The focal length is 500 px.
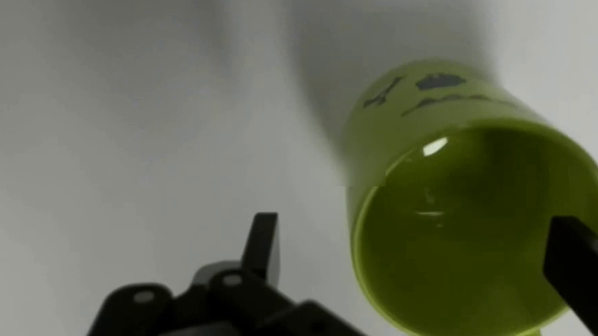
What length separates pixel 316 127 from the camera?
0.807 feet

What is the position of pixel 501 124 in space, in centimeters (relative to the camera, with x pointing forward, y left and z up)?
(14.8, -6.1, 1.3)

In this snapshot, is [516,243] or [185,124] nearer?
[516,243]

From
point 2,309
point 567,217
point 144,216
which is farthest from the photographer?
point 2,309

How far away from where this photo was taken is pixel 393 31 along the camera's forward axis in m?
0.225

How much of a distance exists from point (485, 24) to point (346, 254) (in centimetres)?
13.8

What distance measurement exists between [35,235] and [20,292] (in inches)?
1.64

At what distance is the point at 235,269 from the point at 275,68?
0.438ft

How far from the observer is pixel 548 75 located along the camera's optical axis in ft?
0.757

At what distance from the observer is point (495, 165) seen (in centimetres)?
24.0

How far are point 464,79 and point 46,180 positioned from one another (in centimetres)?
21.0

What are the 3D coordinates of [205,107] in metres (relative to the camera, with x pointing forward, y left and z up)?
(0.244, 0.045, 0.029)

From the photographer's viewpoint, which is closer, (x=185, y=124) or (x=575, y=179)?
(x=575, y=179)

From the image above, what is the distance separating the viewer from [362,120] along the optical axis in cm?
20.8

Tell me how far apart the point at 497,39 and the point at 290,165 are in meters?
0.115

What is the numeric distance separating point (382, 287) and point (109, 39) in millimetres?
163

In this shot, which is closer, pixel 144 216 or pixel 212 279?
pixel 212 279

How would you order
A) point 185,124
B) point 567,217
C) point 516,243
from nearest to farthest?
point 567,217 → point 516,243 → point 185,124

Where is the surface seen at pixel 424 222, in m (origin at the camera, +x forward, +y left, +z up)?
(0.257, -0.065, -0.029)

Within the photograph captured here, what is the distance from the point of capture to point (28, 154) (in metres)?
0.257

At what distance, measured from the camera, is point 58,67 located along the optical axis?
0.238 metres

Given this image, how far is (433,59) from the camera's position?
0.230 m

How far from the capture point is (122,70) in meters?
0.238
